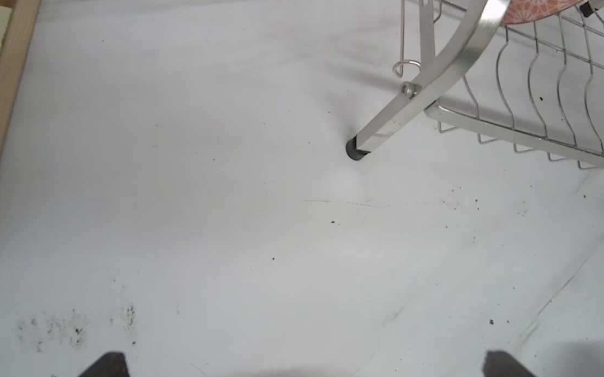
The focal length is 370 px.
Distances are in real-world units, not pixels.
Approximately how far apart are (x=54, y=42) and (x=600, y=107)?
50.9cm

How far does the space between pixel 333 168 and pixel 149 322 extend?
0.15m

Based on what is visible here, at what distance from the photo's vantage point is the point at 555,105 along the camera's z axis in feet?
1.22

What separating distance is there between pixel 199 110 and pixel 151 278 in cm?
10.1

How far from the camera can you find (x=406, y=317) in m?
0.26

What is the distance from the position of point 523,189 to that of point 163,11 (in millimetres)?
325

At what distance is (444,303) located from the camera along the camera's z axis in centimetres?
27.4

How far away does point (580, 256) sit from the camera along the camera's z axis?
0.33 meters

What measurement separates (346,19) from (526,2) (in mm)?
135

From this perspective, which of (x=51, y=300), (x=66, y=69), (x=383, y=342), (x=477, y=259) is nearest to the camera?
(x=51, y=300)

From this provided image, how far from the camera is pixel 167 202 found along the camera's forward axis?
22.2 centimetres

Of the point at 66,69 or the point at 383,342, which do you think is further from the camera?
the point at 383,342

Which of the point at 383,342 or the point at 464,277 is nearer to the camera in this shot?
the point at 383,342

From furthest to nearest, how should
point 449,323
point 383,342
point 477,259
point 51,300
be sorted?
point 477,259
point 449,323
point 383,342
point 51,300

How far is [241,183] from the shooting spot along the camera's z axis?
9.46 inches

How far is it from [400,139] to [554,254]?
0.17 meters

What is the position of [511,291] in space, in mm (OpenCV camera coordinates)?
(169, 77, 298)

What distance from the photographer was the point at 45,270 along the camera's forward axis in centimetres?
19.5

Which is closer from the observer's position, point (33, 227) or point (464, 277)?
point (33, 227)

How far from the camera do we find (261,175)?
0.25 meters

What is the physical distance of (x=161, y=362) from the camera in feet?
0.67

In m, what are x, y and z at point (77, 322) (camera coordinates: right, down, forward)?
(-0.116, 0.064, 0.195)

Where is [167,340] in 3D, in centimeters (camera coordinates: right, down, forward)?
(-7.4, 7.8, 20.8)
